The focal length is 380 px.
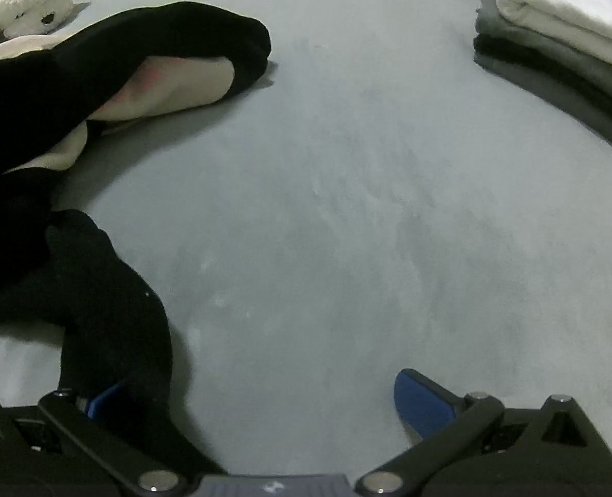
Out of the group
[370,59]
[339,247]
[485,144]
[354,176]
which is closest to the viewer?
[339,247]

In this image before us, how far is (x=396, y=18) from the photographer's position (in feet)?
1.23

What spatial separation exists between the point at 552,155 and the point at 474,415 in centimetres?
24.5

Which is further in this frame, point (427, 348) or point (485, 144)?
point (485, 144)

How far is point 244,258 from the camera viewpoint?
167mm

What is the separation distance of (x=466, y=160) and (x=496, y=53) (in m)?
0.18

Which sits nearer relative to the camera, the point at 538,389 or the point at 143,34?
the point at 538,389

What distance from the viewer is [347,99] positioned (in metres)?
0.25

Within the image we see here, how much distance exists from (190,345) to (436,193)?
0.15 m

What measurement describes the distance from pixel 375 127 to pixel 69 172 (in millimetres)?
192

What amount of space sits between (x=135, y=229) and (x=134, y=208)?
0.049 ft

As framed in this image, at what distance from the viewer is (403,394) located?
4.76 inches

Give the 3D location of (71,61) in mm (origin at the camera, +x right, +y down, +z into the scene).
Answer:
(-113, -97, 148)

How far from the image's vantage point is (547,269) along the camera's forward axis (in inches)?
6.86

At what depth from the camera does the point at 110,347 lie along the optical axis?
0.353ft

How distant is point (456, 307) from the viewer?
0.518 ft

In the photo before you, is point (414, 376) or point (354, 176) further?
point (354, 176)

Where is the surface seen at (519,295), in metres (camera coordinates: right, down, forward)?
(0.104, 0.021, 0.164)

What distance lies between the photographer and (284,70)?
0.28 metres

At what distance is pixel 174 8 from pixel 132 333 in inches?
7.30

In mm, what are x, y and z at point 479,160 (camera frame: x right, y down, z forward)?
(111, -57, 223)

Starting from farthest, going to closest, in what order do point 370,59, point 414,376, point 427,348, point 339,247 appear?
1. point 370,59
2. point 339,247
3. point 427,348
4. point 414,376

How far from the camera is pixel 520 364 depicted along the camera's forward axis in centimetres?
14.3
